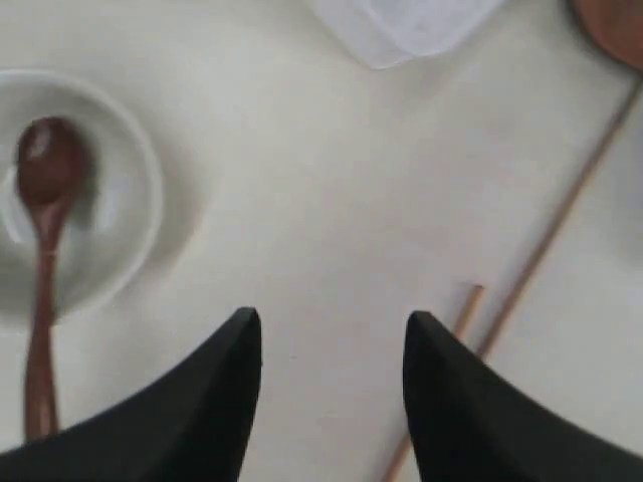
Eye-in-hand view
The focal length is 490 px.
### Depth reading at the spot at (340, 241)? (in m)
0.320 m

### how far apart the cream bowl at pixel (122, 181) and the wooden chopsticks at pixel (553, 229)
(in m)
0.277 m

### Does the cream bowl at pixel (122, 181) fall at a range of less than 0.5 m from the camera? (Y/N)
Y

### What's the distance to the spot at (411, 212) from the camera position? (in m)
0.323 m

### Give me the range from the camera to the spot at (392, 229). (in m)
0.323 m

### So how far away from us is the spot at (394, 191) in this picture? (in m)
0.321 m

